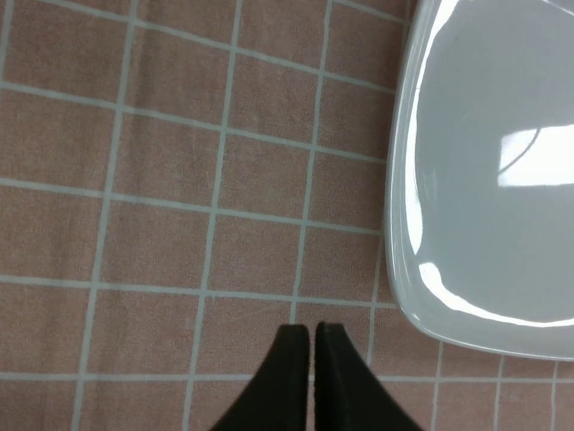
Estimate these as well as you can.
Who is nearer to the camera, the plate located at (455, 239) or point (259, 381)?
Answer:
Point (259, 381)
How far is point (2, 202) from where the picture was taken?
Answer:
21.6cm
How far is point (496, 294) from where the picture was taken?
Answer:
32.0cm
Which is the more distant of point (330, 350) and point (57, 243)?
Answer:
Point (57, 243)
depth of point (231, 364)
Answer:
25.4cm
If you measured straight from the plate located at (455, 239) to point (231, 364) with a ruler, what would you get?
Answer:
14.4cm
Judging from the image, how far is point (2, 202) from point (571, 260)?
Answer:
32.5cm
